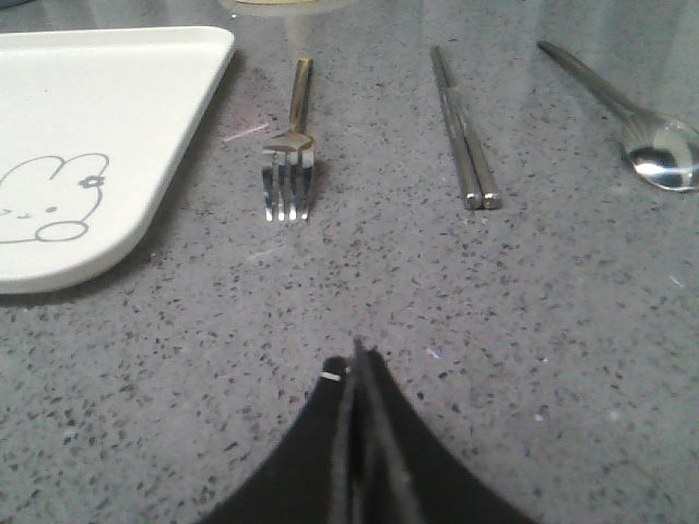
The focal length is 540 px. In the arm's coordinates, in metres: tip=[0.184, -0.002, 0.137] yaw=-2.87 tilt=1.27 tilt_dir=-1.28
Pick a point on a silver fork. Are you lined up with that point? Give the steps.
Silver fork: pixel (291, 154)
Where the gripper would land if lowered vertically: (369, 474)
Gap right in the picture: about -0.027 m
Gap up in the picture: about 0.131 m
Picture right, in the arm's axes = (cos(yaw), sin(yaw)) = (cos(-2.87), sin(-2.87)) = (-0.963, -0.268)
Picture up, in the arm's axes = (-sin(yaw), cos(yaw)) = (0.268, -0.963)
Move = gap right * picture right + gap up * picture up = -0.027 * (-0.963, -0.268) + 0.131 * (0.268, -0.963) = (0.061, -0.119) m
Target = tip + move = (0.184, -0.002) + (0.061, -0.119) = (0.245, -0.121) m
Distance to move = sqrt(0.061^2 + (-0.119)^2) = 0.134 m
Lined up (within 0.02 m)? 0.134 >= 0.02, so no
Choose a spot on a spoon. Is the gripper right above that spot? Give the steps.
Spoon: pixel (643, 131)
Where the gripper would land if lowered vertically: (369, 474)
Gap right in the picture: about 0.132 m
Gap up in the picture: about 0.158 m
Picture right, in the arm's axes = (cos(yaw), sin(yaw)) = (cos(-2.87), sin(-2.87)) = (-0.963, -0.268)
Picture up, in the arm's axes = (-sin(yaw), cos(yaw)) = (0.268, -0.963)
Move = gap right * picture right + gap up * picture up = 0.132 * (-0.963, -0.268) + 0.158 * (0.268, -0.963) = (-0.085, -0.188) m
Target = tip + move = (0.184, -0.002) + (-0.085, -0.188) = (0.099, -0.190) m
Distance to move = sqrt((-0.085)^2 + (-0.188)^2) = 0.206 m
Lined up (within 0.02 m)? 0.206 >= 0.02, so no
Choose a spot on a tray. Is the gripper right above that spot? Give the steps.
Tray: pixel (89, 142)
Where the gripper would land if lowered vertically: (369, 474)
Gap right in the picture: about -0.138 m
Gap up in the picture: about 0.183 m
Picture right, in the arm's axes = (cos(yaw), sin(yaw)) = (cos(-2.87), sin(-2.87)) = (-0.963, -0.268)
Picture up, in the arm's axes = (-sin(yaw), cos(yaw)) = (0.268, -0.963)
Move = gap right * picture right + gap up * picture up = -0.138 * (-0.963, -0.268) + 0.183 * (0.268, -0.963) = (0.182, -0.139) m
Target = tip + move = (0.184, -0.002) + (0.182, -0.139) = (0.366, -0.141) m
Distance to move = sqrt(0.182^2 + (-0.139)^2) = 0.229 m
Lined up (within 0.02 m)? 0.229 >= 0.02, so no
